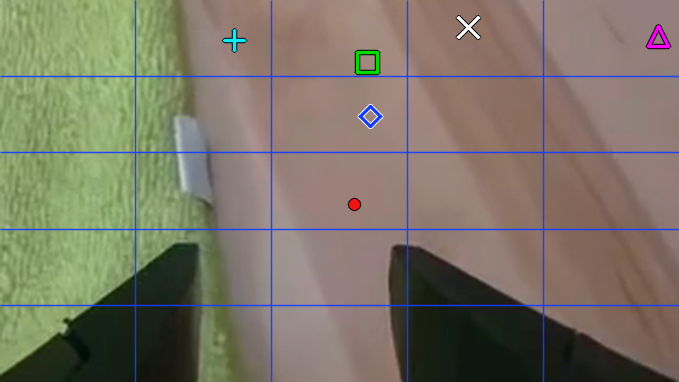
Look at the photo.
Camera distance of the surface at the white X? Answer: About 7in from the camera.
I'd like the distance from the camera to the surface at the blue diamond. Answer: Somewhere near 7in.
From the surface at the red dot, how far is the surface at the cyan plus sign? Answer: My estimate is 2in.
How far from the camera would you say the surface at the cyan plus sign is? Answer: Its depth is about 7in.
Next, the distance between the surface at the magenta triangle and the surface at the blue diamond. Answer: Straight line: 3in.
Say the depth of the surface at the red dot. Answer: It's about 7in away.
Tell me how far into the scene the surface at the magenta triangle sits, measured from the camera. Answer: 7in or so.
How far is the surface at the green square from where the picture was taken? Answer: It's about 7in away.
